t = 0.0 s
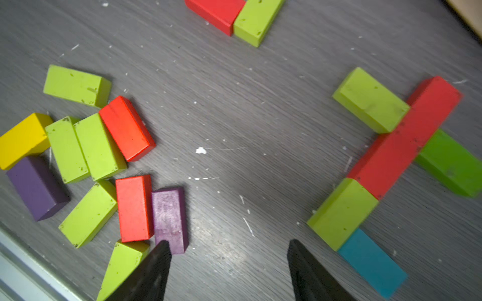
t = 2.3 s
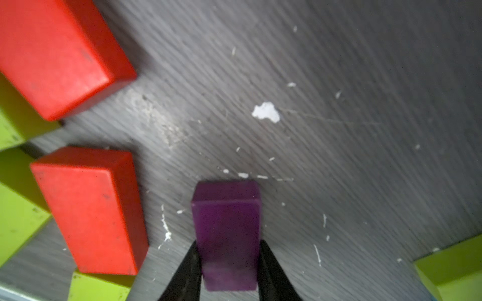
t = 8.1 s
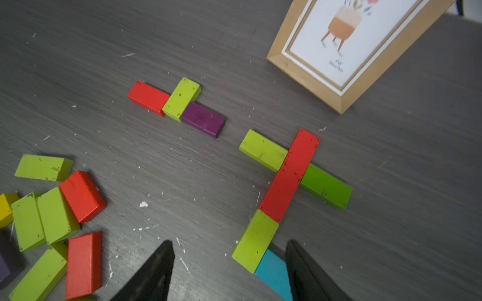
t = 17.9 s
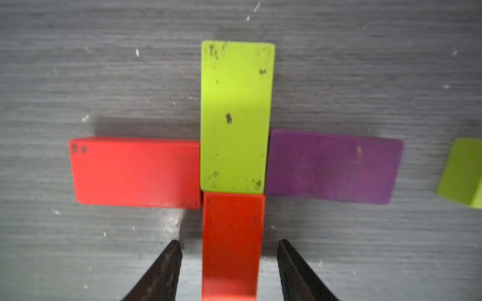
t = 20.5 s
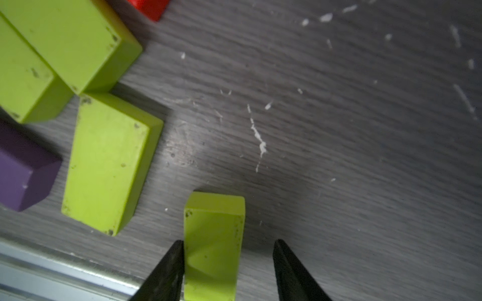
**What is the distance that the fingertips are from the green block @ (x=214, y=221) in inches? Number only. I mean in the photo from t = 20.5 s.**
1.1

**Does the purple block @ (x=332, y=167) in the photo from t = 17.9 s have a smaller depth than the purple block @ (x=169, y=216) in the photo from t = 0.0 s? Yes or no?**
yes

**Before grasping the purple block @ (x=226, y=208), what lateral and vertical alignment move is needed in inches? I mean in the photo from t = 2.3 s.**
left 0.1; up 1.5

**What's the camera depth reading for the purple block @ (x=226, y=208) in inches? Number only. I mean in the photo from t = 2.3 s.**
2.7

